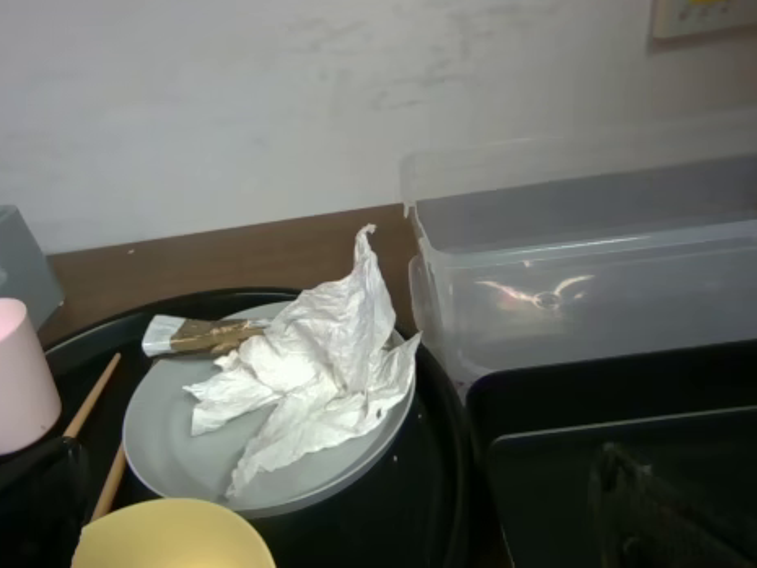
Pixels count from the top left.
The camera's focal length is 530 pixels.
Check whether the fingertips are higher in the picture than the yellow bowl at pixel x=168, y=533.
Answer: Yes.
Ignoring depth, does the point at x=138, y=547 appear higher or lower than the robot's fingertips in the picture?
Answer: Lower.
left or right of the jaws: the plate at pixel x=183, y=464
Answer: Left.
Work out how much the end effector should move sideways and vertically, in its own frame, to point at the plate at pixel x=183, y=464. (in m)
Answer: Left: 0.094 meters; down: 0.166 meters.
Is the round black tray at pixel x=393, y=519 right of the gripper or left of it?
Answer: Right.
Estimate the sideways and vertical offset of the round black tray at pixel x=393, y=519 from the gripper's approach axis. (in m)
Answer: Right: 0.028 meters; down: 0.152 meters.
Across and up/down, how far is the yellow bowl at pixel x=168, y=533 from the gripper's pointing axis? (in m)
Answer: Left: 0.076 meters; down: 0.132 meters.
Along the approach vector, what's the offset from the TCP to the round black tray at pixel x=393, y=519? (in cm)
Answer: Roughly 11.9 centimeters.
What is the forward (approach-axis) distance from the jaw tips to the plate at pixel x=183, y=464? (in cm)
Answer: Roughly 17.0 centimeters.
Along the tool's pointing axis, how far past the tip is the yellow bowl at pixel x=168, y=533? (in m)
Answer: Roughly 0.094 meters.
